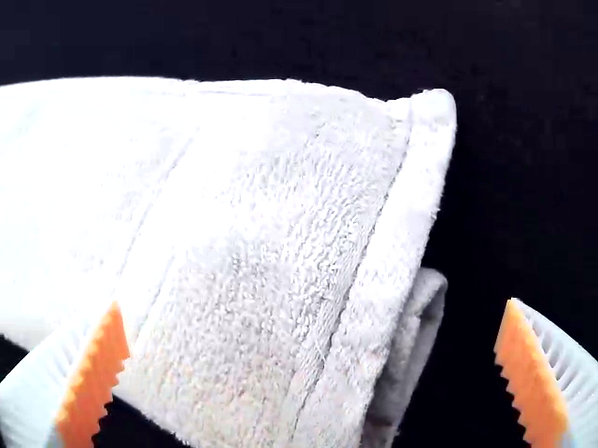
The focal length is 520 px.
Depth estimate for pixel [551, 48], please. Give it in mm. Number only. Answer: 153
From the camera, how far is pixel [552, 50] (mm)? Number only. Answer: 153
